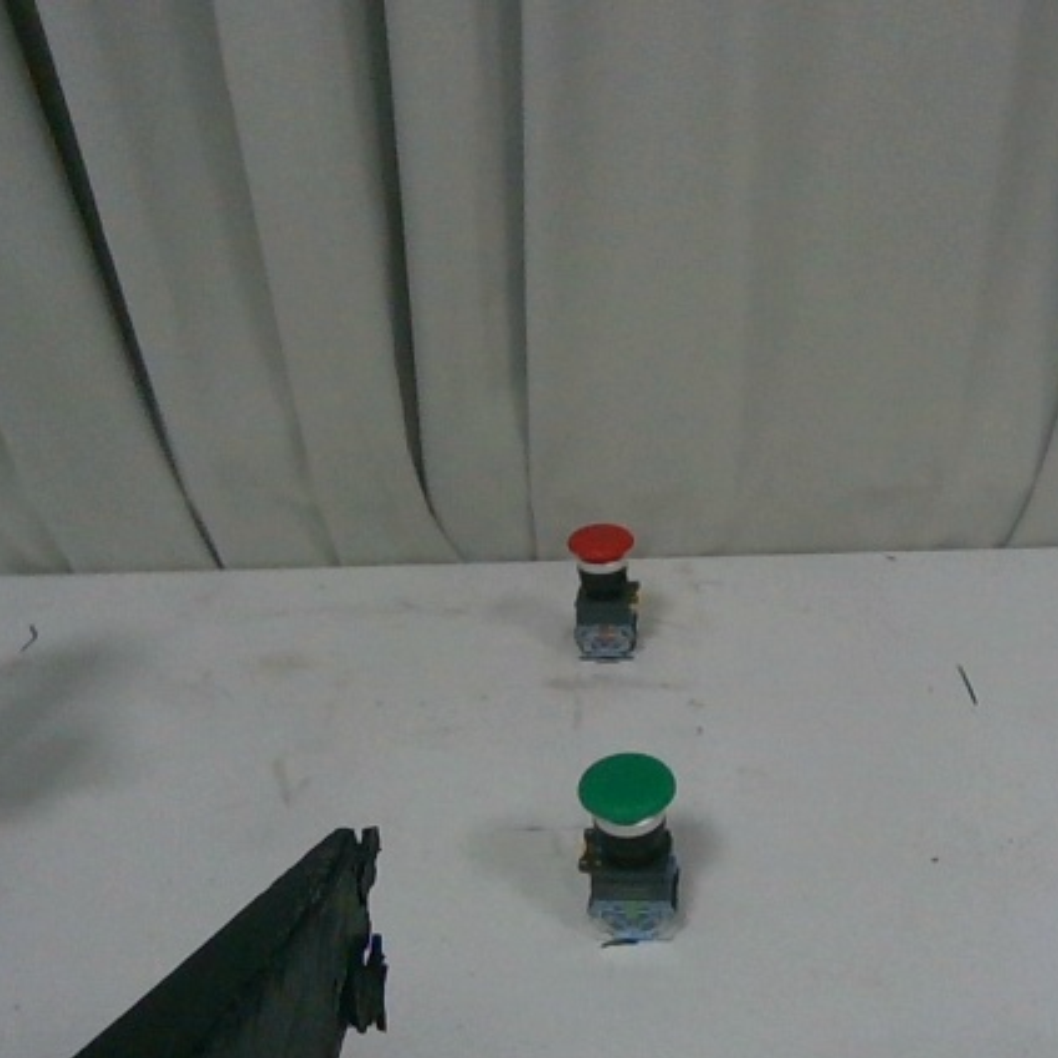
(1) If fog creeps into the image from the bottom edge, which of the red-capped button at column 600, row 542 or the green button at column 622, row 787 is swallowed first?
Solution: The green button.
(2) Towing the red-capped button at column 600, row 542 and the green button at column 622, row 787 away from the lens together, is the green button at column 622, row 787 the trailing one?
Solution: Yes.
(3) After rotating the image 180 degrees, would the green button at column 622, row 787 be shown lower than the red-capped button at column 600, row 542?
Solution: No.
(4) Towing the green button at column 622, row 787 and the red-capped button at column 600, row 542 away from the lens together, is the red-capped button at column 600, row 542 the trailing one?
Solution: No.
